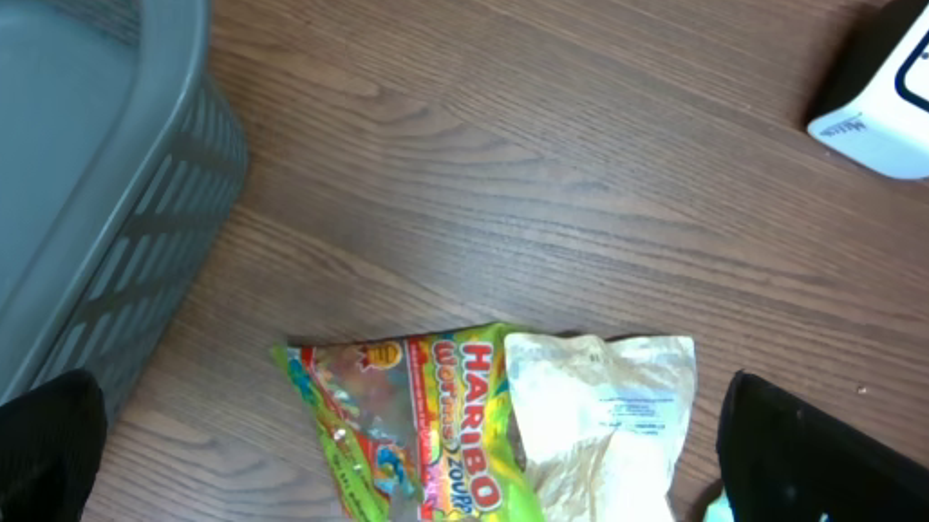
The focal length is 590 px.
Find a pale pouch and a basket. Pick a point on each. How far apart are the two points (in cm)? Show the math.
Pale pouch: pixel (602, 394), depth: about 38.2 cm
Basket: pixel (35, 149), depth: about 42.4 cm
Gap in the image plane: about 43.1 cm
Depth gap = 42.4 - 38.2 = 4.2 cm
Straight-line distance = sqrt(gap in the image plane^2 + depth gap^2) = sqrt(43.1^2 + 4.2^2) = 43.3 cm
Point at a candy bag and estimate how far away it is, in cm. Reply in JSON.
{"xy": [409, 401], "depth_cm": 38.9}
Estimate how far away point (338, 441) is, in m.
0.399
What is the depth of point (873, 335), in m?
0.437
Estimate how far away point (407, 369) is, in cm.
39.7
